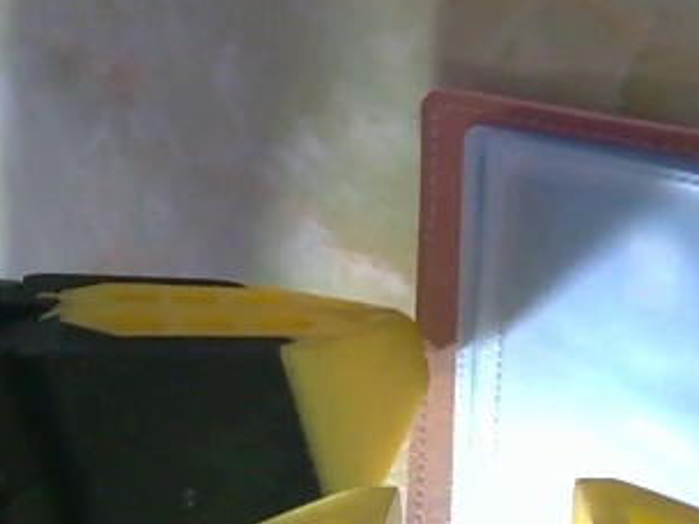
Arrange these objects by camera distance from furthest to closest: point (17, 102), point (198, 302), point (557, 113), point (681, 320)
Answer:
point (17, 102), point (198, 302), point (557, 113), point (681, 320)

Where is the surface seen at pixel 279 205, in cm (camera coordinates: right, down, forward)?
(-1.6, -1.3, 21.1)

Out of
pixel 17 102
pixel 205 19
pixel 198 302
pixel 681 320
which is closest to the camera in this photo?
pixel 681 320

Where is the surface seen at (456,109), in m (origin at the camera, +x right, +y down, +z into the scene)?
(0.020, -0.029, 0.165)

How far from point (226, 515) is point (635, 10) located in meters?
0.099

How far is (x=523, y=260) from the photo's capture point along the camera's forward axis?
14.6cm

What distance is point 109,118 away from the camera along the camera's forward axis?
25.6 cm

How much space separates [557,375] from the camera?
146mm

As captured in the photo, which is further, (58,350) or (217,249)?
(217,249)

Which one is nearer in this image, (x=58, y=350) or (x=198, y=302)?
(x=58, y=350)

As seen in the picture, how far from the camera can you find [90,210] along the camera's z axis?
0.276 m

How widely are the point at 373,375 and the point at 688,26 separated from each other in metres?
0.076

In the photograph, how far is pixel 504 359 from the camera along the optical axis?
0.508 feet

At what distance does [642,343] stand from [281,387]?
54 millimetres

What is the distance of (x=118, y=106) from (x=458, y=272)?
0.402 feet

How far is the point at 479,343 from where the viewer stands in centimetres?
16.0

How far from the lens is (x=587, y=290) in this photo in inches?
5.38

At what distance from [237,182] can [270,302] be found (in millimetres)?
58

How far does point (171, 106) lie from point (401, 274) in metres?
0.084

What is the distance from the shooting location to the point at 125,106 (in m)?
0.249

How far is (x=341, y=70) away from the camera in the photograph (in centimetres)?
18.5

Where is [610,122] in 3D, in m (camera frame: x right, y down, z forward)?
(0.043, -0.023, 0.141)

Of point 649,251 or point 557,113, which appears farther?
point 557,113
